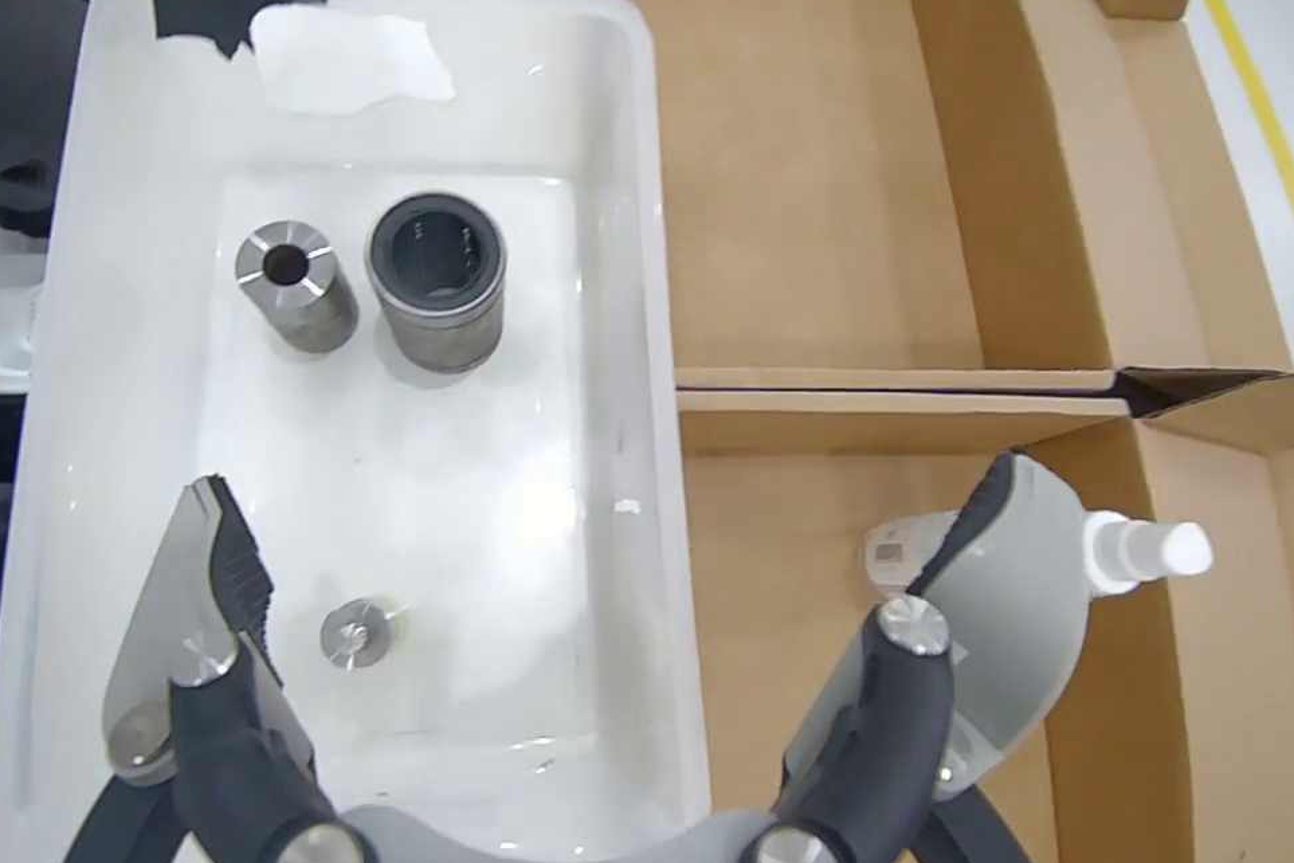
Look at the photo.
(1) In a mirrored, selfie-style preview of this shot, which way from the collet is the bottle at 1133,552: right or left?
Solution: left
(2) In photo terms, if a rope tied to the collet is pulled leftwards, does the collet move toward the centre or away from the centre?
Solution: away from the centre
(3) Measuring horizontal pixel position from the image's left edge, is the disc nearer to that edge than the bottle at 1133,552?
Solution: yes
